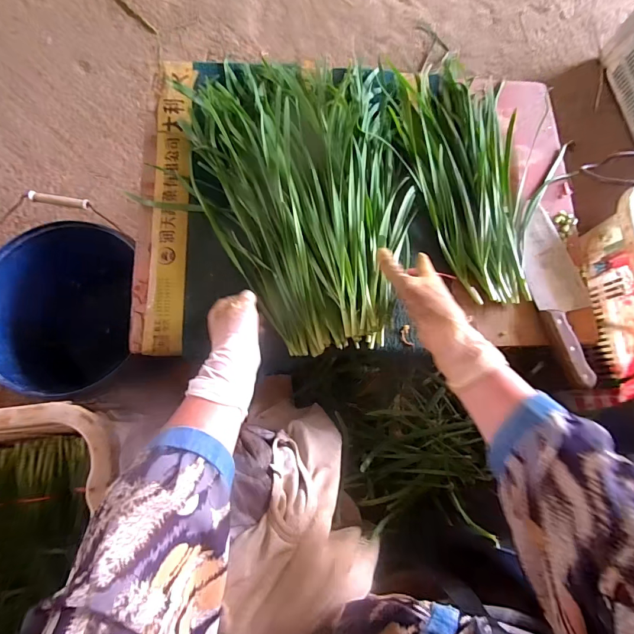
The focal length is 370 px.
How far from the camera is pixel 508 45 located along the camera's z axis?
116.6 cm

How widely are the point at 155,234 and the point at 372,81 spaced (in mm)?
436

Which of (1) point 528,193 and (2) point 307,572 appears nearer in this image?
(2) point 307,572

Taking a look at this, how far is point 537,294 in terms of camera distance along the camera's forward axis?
562mm

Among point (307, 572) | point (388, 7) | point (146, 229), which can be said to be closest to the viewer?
point (307, 572)

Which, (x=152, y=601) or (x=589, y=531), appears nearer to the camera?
(x=152, y=601)

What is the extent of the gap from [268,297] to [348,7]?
1.12 meters

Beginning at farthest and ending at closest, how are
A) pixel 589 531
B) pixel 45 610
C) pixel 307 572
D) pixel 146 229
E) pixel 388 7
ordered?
pixel 388 7
pixel 146 229
pixel 307 572
pixel 589 531
pixel 45 610

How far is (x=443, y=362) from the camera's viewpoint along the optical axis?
371 mm

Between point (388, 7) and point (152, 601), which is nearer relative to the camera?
point (152, 601)

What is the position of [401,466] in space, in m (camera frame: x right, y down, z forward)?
(0.150, 0.265, 0.651)

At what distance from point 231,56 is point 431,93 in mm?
694

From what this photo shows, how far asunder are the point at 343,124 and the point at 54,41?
996 mm

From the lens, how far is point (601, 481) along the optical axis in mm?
268

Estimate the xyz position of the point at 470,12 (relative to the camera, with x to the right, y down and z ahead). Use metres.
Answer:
(0.495, -0.981, 1.187)

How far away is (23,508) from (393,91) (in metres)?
0.94

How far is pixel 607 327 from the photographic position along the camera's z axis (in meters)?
0.64

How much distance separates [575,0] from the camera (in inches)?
49.59

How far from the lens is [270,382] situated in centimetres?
76.5

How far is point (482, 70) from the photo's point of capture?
110.7 cm

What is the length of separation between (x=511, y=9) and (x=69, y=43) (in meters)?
1.36

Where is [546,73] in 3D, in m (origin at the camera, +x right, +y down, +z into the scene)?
(0.710, -0.756, 1.141)

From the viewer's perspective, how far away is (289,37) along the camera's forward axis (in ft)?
3.52
